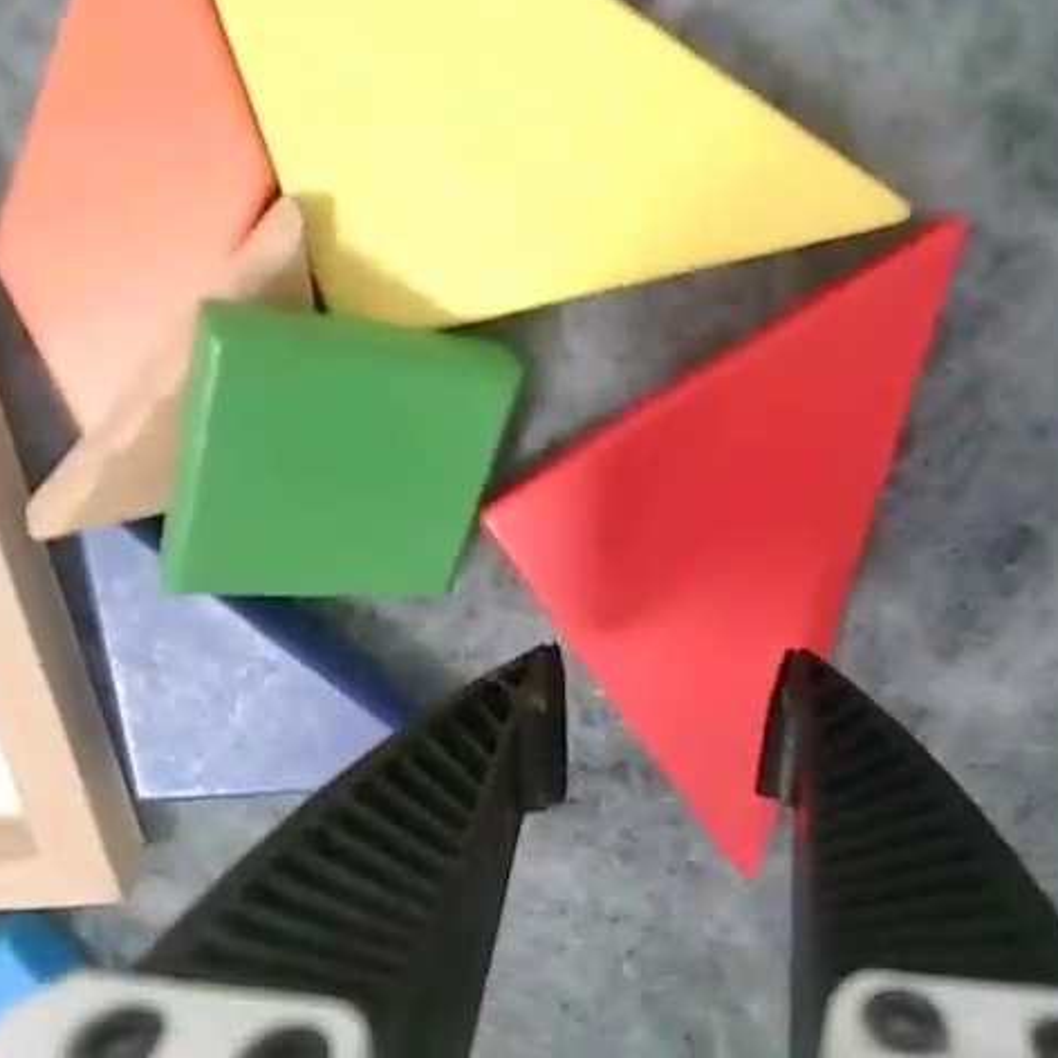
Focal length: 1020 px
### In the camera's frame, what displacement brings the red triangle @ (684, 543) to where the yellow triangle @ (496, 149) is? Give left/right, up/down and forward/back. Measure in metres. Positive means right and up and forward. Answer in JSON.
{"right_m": -0.022, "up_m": 0.043, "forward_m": -0.020}

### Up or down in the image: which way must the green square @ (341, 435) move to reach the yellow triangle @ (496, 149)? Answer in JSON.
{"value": "up"}

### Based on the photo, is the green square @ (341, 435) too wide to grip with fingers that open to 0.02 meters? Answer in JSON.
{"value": true}

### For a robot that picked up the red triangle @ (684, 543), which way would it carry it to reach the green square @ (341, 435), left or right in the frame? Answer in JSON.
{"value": "left"}

